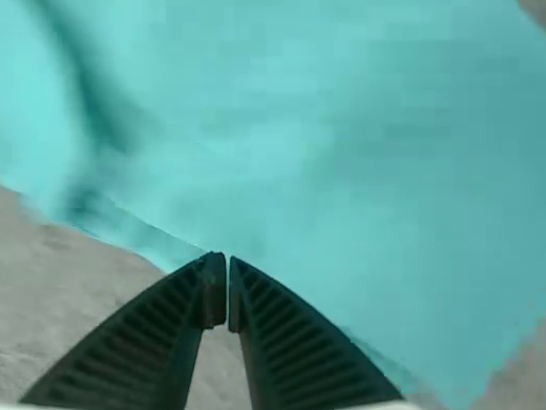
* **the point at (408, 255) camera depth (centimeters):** 20
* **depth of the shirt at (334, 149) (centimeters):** 17
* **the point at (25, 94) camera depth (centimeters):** 16
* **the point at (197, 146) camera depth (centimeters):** 17
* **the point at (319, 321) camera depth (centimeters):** 11
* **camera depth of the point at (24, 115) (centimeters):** 17
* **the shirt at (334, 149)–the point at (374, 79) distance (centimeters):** 3
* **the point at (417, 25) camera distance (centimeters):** 15
